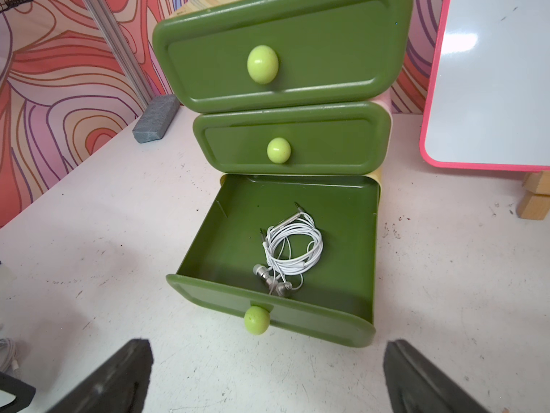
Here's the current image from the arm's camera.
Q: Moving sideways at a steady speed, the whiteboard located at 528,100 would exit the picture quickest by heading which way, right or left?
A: right
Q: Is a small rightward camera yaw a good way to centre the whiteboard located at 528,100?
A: yes
